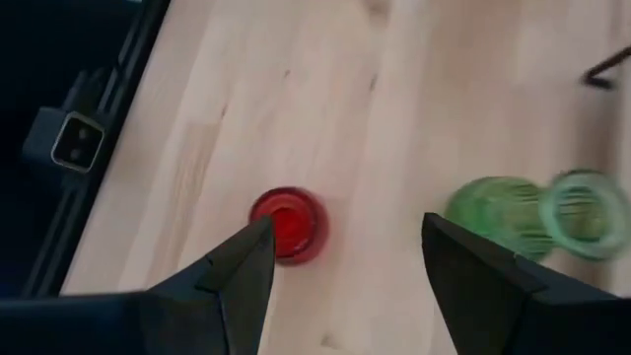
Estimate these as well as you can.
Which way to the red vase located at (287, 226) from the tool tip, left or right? Left, judging by the image.
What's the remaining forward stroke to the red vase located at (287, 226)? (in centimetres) Still 8.2 cm.
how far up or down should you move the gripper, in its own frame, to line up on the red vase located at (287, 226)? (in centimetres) Shift 4.3 cm down.
